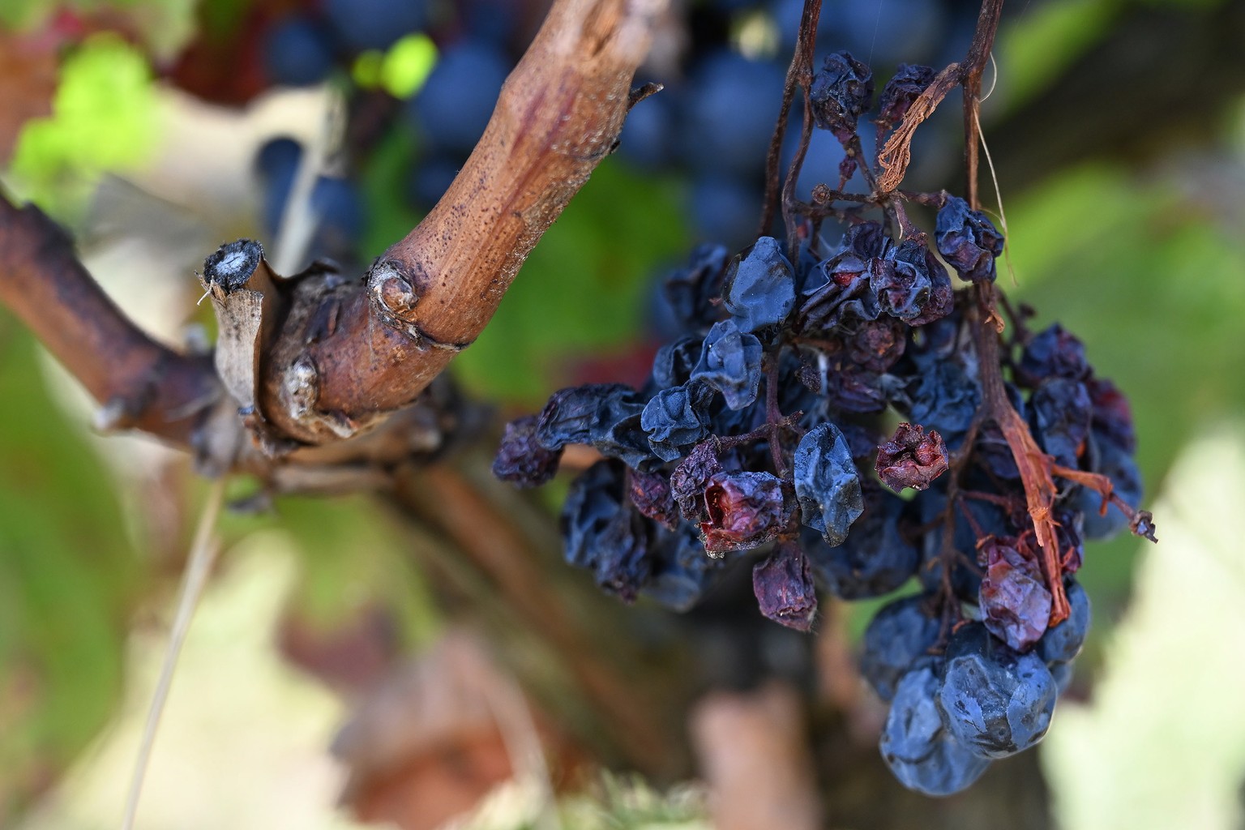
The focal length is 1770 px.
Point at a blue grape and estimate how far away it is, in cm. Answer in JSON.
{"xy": [995, 695], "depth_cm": 18.2}
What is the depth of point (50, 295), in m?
0.210
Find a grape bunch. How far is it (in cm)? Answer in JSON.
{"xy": [862, 455], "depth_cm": 18.8}
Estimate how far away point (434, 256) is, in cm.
17.5
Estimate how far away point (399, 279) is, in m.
0.176
